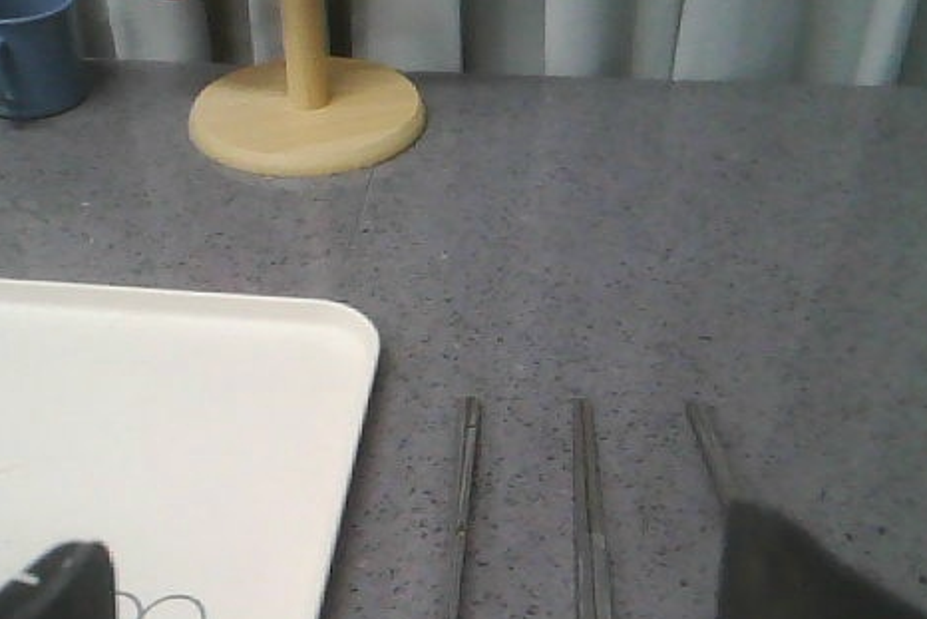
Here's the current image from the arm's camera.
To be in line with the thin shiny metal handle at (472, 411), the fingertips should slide 2.3 centimetres right.
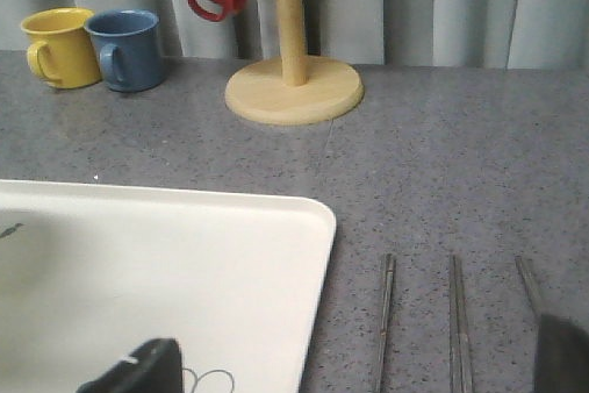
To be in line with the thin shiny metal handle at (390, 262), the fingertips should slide 2.3 centimetres right.
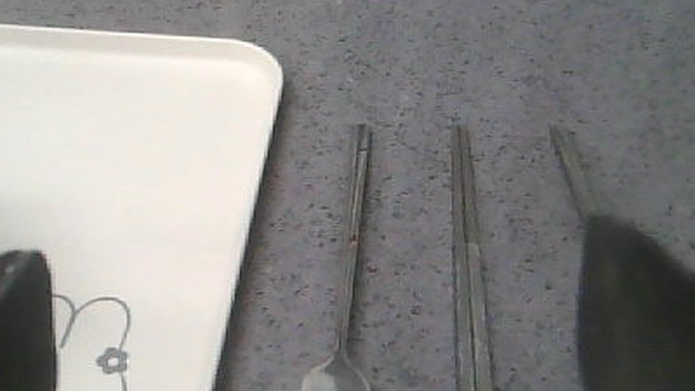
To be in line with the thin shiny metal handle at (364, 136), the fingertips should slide 2.3 centimetres right.
